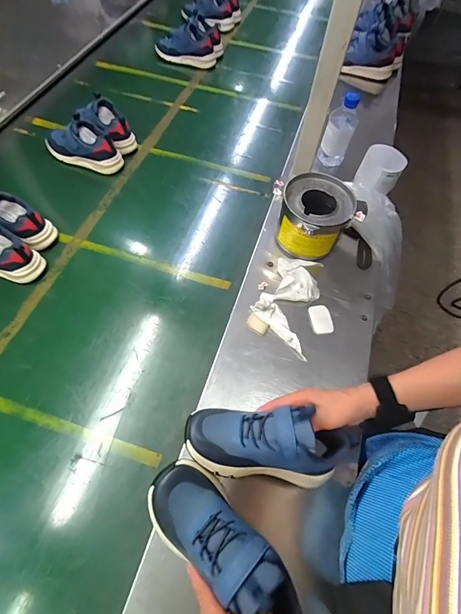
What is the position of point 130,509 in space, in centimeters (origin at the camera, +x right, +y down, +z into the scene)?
(-14.7, 29.6, 46.8)

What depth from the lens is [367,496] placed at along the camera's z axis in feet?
1.29

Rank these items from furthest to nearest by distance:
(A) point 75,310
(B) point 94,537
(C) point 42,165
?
(C) point 42,165, (A) point 75,310, (B) point 94,537

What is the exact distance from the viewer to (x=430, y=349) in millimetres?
1329

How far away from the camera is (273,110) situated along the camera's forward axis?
3.190 ft

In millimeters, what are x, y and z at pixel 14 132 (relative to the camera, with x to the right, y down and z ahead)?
(-577, -466, 854)

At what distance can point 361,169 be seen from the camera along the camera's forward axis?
758 millimetres

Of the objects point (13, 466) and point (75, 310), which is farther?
point (75, 310)

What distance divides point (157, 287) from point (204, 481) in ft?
1.28

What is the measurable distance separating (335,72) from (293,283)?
0.35m

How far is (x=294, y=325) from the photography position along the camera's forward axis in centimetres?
60.2

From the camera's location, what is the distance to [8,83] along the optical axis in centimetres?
96.2

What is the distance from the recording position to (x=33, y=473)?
48.0 cm

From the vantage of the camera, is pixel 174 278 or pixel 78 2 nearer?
pixel 174 278

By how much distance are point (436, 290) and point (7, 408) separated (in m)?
1.65

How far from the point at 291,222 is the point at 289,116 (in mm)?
530

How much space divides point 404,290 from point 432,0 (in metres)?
1.47

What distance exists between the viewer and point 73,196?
960mm

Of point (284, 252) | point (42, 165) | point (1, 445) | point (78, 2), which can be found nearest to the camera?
point (1, 445)

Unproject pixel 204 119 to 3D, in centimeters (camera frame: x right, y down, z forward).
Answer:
(-7.7, -54.6, 93.0)

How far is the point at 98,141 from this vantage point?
73.6 cm

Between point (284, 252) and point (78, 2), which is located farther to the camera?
point (78, 2)
